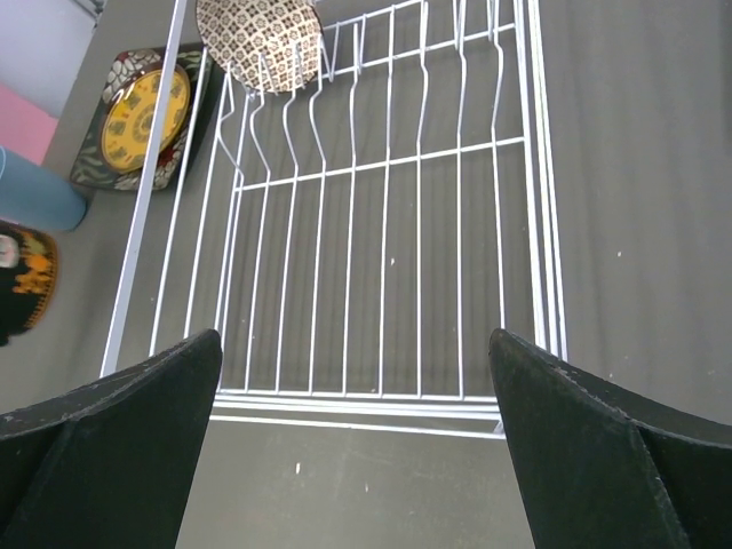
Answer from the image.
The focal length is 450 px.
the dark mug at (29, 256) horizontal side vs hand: Left
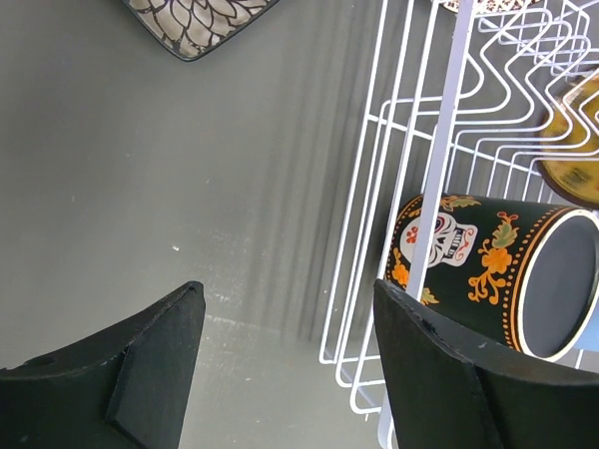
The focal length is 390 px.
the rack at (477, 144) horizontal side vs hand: Right
